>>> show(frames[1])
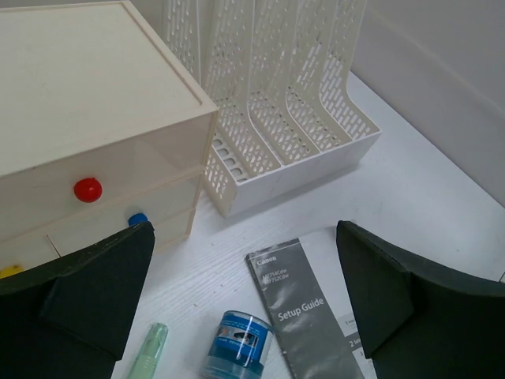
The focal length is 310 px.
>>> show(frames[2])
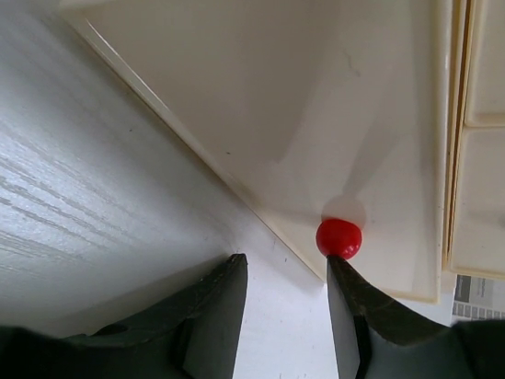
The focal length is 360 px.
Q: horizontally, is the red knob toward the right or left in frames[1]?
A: left
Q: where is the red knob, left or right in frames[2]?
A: right
